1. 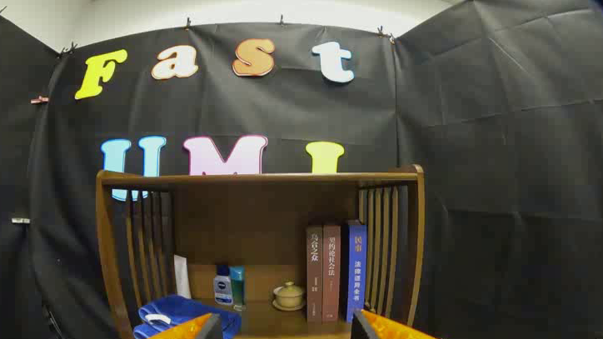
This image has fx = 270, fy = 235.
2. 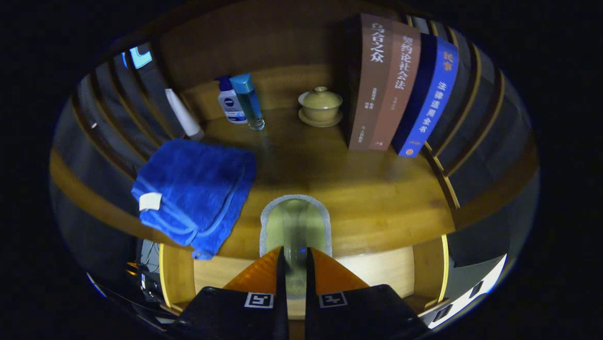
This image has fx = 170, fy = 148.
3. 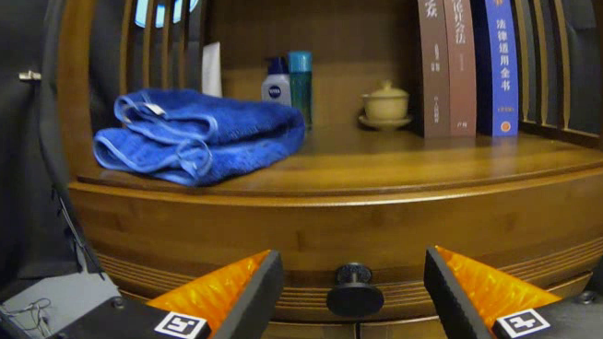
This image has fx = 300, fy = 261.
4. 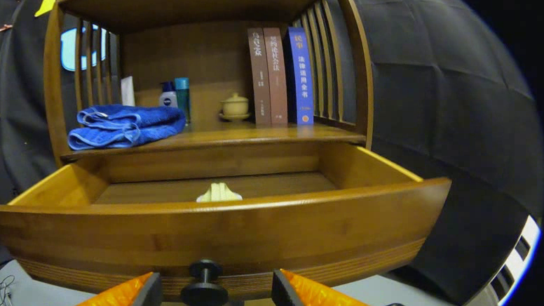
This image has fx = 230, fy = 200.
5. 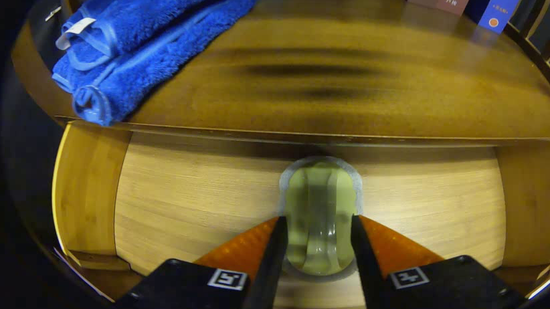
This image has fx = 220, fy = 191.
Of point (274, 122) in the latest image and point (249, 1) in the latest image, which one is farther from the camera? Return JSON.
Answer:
{"estimate": "point (249, 1) in the latest image"}
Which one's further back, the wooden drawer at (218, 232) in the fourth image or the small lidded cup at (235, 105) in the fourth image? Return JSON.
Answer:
{"estimate": "small lidded cup"}
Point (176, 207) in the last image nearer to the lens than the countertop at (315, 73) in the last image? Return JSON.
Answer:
{"estimate": false}
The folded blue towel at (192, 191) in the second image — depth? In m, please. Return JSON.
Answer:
{"estimate_m": 0.187}
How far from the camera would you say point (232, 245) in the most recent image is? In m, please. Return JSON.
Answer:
{"estimate_m": 0.106}
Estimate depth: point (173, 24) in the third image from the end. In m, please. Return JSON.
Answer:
{"estimate_m": 0.399}
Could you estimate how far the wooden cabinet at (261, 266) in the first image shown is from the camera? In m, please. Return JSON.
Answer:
{"estimate_m": 0.717}
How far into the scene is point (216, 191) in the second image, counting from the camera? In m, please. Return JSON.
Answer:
{"estimate_m": 0.194}
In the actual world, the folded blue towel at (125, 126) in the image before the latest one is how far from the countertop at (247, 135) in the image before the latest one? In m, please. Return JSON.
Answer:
{"estimate_m": 0.205}
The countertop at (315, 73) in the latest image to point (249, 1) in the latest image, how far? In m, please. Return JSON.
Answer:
{"estimate_m": 0.120}
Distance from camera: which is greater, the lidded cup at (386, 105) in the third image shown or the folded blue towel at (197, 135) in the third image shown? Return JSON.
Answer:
{"estimate": "lidded cup"}
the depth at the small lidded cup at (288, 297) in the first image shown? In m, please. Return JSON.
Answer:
{"estimate_m": 0.618}
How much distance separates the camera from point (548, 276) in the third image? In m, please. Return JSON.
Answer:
{"estimate_m": 0.185}
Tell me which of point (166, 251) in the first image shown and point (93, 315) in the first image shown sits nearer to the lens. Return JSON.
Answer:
{"estimate": "point (166, 251) in the first image shown"}
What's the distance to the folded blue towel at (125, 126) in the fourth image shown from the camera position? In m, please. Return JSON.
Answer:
{"estimate_m": 0.318}
